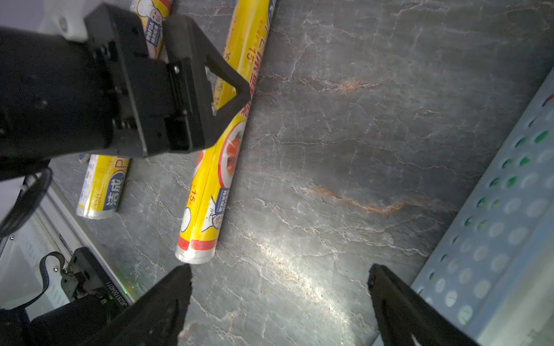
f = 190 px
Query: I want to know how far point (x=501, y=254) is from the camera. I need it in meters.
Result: ~0.095 meters
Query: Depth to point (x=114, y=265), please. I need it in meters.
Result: ~0.281 meters
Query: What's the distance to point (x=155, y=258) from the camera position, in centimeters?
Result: ~25.4 centimeters
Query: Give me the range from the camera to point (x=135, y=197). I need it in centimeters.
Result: ~27.4 centimeters
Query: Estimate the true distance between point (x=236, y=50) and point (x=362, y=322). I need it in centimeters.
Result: ~25.8 centimeters
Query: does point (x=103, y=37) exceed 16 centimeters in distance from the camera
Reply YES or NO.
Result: NO
